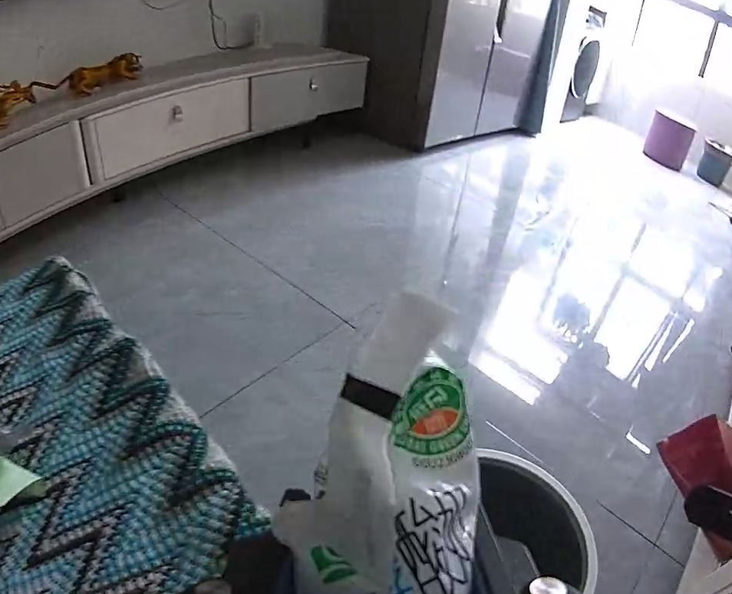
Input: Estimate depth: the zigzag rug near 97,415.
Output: around 252 mm
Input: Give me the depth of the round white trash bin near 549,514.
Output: around 470 mm
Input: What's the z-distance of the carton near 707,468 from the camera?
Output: around 159 mm
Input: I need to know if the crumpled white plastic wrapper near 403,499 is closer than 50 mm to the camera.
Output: no
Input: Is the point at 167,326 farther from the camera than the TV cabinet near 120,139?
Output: no
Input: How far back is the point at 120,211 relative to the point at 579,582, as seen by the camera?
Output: around 1007 mm
